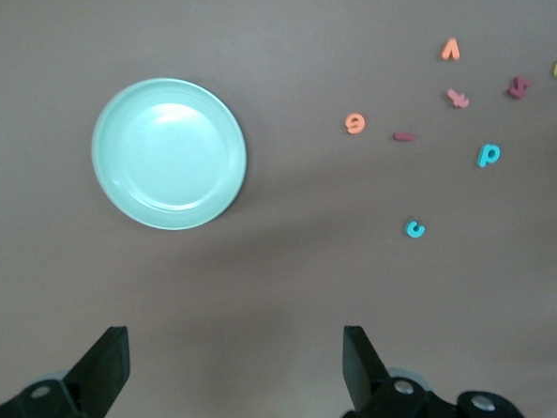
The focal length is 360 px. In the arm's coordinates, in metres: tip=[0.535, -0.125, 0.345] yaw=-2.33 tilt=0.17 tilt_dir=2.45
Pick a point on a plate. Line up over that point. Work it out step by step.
Plate: pixel (170, 149)
Going straight down, the gripper lands at: (249, 176)
Offset right in the image: about -0.105 m
Offset up in the image: about 0.041 m
Image right, in the arm's axes = (cos(yaw), sin(yaw)) = (cos(-2.33), sin(-2.33)) = (-0.688, -0.725)
Image up, in the arm's axes = (-sin(yaw), cos(yaw)) = (0.725, -0.688)
Move = offset right * image right + offset up * image up = -0.105 * (-0.688, -0.725) + 0.041 * (0.725, -0.688) = (0.102, 0.048) m
New position = tip + move = (0.535, -0.125) + (0.102, 0.048) = (0.637, -0.077) m
Distance to move = sqrt(0.102^2 + 0.048^2) = 0.113 m
Lined up to begin with (within 0.02 m)? 0.113 >= 0.02, so no
